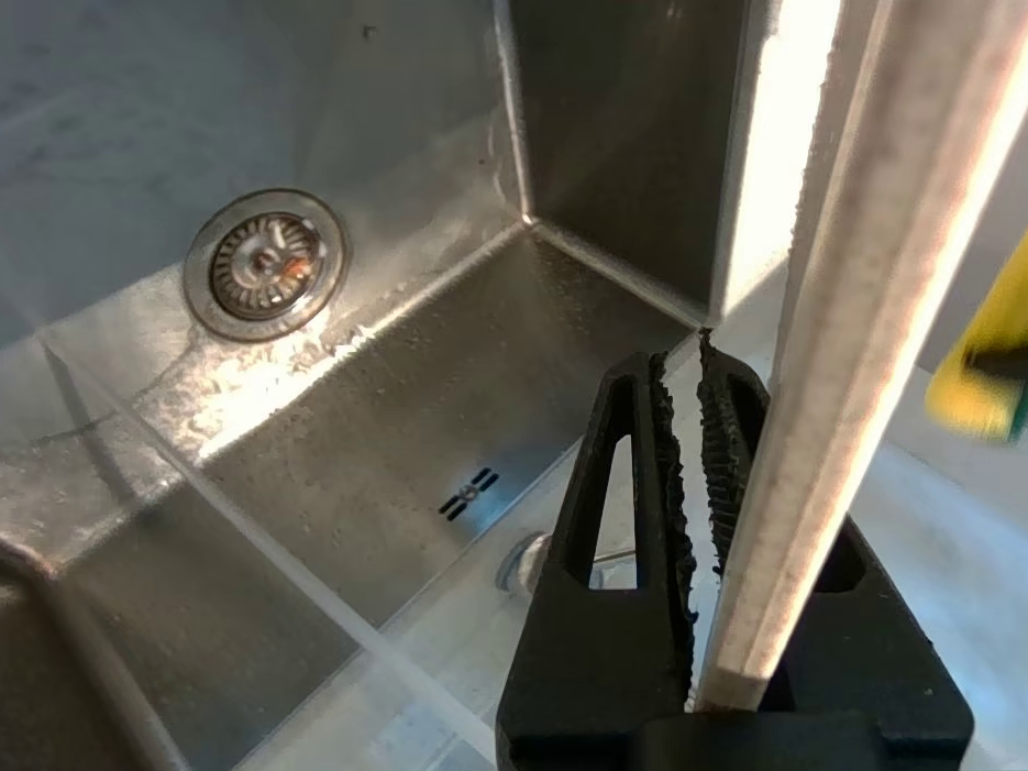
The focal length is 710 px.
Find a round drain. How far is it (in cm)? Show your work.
Pixel: (264, 265)
Opposite edges: (197, 316), (332, 215)
Apparent span = sqrt((332 - 197)**2 + (316 - 215)**2) = 169 px
Actual span ~ 11.4 cm
Distance = focal length * actual span / apparent span = 710 * 11.4 / 169 = 47.9 cm
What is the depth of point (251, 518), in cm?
50.9
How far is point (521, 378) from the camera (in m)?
0.584
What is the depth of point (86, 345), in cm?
42.4
